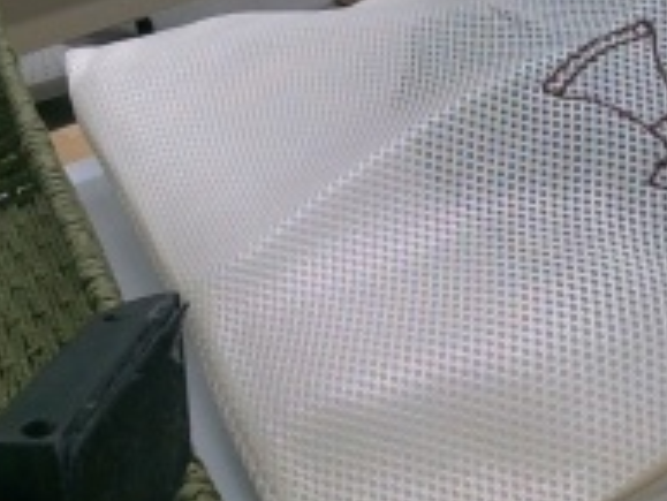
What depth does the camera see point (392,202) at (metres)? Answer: Roughly 0.296 metres
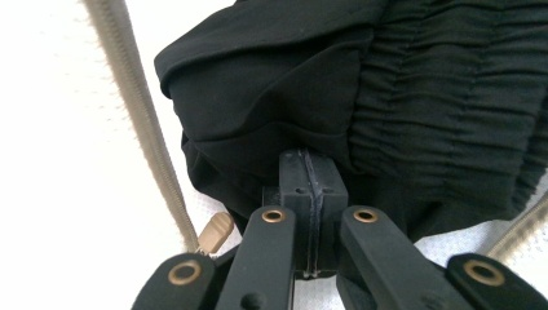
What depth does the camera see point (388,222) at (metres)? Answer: Roughly 0.068 metres
